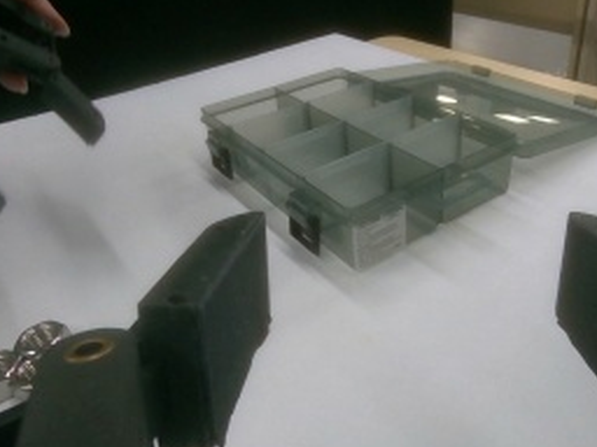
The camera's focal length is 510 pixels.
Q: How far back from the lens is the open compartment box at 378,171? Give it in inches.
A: about 12.1 inches
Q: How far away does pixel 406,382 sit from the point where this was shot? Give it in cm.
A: about 21.4 centimeters
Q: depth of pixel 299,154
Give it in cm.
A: about 33.3 centimeters
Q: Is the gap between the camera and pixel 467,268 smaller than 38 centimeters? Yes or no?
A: yes
